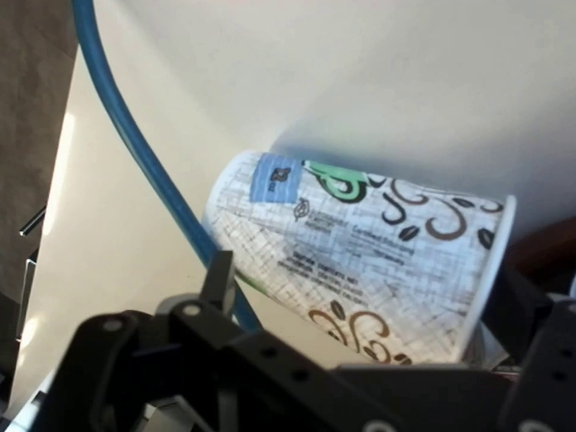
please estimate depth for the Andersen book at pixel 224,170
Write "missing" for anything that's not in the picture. missing
Point to the styrofoam cup, then give the depth in inches. Write "missing" for anything that's not in the picture. 356,251, 6.4 in
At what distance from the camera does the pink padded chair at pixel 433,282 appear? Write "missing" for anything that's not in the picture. missing
